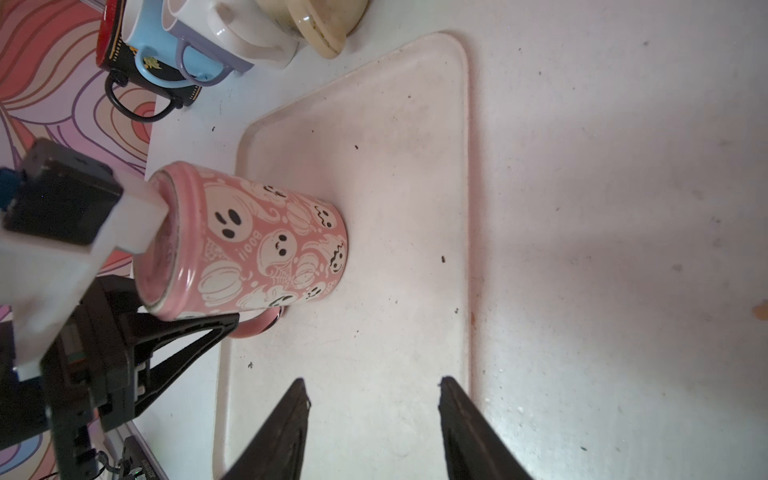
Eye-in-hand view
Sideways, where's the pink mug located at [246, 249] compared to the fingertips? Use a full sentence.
Lining my fingers up with the pink mug located at [246, 249] takes a sideways move of 6.8 centimeters left.
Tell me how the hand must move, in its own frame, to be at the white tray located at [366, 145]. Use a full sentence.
Relative to the gripper's fingertips, the white tray located at [366, 145] is positioned 0.1 centimeters right, 5.2 centimeters up and 16.8 centimeters forward.
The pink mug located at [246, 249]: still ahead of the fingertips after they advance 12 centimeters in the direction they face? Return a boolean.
false
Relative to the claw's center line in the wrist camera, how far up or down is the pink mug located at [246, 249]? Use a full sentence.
In gripper coordinates, the vertical delta from the gripper's pointing axis to the pink mug located at [246, 249] is 1.3 centimeters up.
